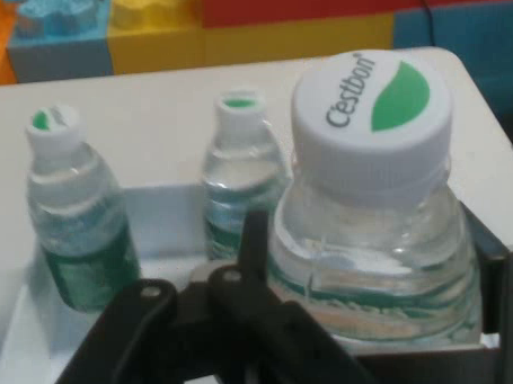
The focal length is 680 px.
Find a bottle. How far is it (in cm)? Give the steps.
Position in the image: (77, 208)
Edges: (33, 222), (121, 192)
Apparent size = √((121 - 33)² + (222 - 192)²) = 93 px
Actual size ≈ 5.7 cm
Depth = focal length × actual size / apparent size = 680 × 5.7 / 93 = 41.7 cm
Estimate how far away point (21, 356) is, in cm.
43.2
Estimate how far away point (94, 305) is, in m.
0.464
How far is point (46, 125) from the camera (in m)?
0.401
